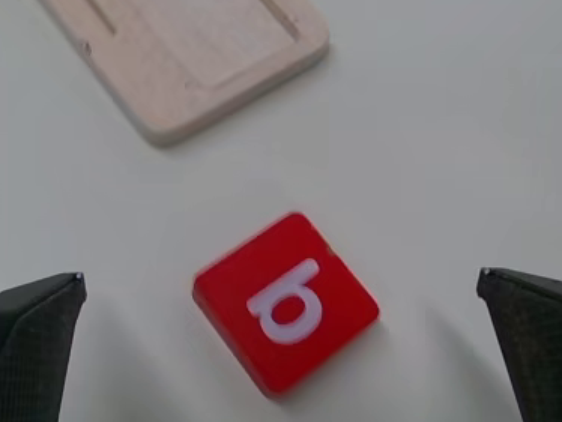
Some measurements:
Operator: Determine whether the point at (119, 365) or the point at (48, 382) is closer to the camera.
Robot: point at (48, 382)
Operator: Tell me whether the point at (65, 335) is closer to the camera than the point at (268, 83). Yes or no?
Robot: yes
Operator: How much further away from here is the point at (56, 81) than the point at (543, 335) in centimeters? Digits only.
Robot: 7.2
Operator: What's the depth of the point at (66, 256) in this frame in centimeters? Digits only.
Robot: 14.0
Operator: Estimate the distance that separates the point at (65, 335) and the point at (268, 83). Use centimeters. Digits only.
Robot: 9.5
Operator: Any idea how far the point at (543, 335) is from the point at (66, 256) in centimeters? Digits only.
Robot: 10.4
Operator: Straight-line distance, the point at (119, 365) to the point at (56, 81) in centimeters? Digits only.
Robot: 8.1
